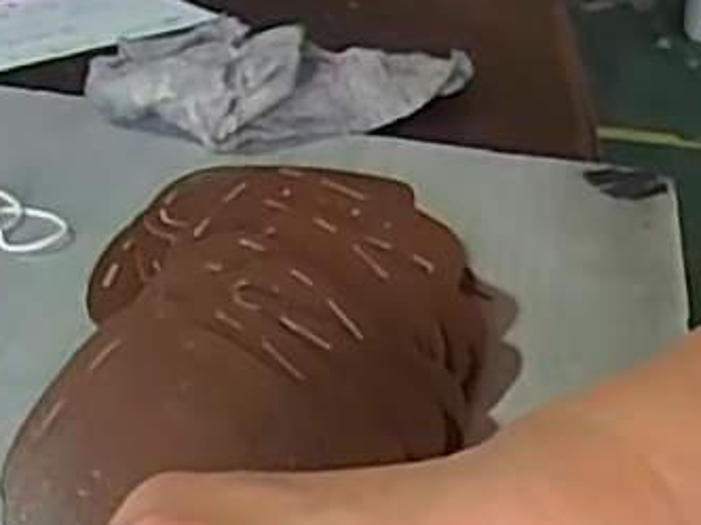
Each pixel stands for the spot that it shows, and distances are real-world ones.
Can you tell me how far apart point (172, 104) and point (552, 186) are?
0.152 meters

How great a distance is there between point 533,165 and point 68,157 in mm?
181

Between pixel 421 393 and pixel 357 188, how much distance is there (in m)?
0.101

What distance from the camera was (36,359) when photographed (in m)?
0.358

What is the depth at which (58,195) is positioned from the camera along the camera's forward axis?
0.440m

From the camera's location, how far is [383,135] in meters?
0.509

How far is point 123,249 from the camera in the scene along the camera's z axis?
1.296 ft

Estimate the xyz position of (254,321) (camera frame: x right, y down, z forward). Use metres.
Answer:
(-0.026, 0.016, 0.329)

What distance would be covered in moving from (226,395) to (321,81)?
0.241 meters

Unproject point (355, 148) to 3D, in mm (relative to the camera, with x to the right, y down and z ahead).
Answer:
(2, -47, 504)

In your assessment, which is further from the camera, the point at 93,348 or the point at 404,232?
the point at 404,232

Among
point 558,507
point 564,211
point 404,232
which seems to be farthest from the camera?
point 564,211

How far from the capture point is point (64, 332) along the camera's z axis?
36.7 centimetres

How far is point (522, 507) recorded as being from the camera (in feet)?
0.664

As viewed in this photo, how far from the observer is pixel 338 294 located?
1.147ft

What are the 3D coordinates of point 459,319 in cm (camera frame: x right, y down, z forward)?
(3.2, 1.7, 36.5)

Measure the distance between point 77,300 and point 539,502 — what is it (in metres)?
0.215

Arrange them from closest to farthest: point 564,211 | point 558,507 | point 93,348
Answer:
point 558,507 → point 93,348 → point 564,211

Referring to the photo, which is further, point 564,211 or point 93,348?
point 564,211

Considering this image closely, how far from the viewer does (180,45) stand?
1.643ft

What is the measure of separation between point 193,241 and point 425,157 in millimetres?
149

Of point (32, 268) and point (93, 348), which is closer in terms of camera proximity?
point (93, 348)

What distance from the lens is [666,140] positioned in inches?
90.14
